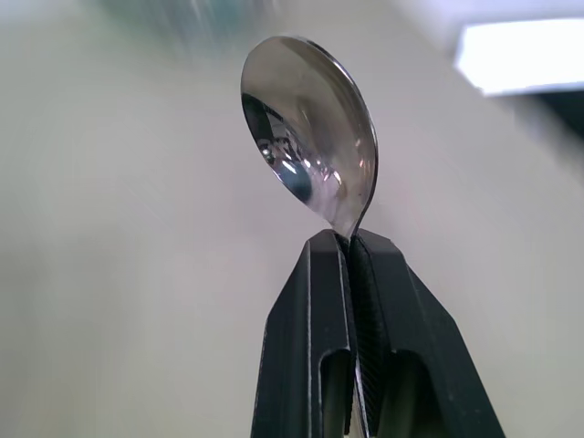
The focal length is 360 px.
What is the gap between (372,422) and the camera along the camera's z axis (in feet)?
0.22

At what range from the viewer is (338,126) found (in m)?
0.09

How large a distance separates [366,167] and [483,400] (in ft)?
0.17

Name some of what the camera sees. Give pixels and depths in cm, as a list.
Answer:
- metal spoon (309, 128): 10.1 cm

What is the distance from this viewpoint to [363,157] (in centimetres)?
8.6

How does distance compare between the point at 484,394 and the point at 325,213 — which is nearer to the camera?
the point at 484,394

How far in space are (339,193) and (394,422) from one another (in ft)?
0.18

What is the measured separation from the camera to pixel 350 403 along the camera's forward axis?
64 millimetres

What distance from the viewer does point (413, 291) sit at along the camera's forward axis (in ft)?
0.22

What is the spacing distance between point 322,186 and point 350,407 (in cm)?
6.0

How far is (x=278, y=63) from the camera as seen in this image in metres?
0.10

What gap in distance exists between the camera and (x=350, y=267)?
8.3 cm

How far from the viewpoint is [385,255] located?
76 mm

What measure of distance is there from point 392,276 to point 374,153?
2.8cm

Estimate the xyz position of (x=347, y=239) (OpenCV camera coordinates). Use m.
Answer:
(0.014, 0.005, 0.087)

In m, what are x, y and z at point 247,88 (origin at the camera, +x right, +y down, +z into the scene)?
(-0.012, -0.041, 0.114)
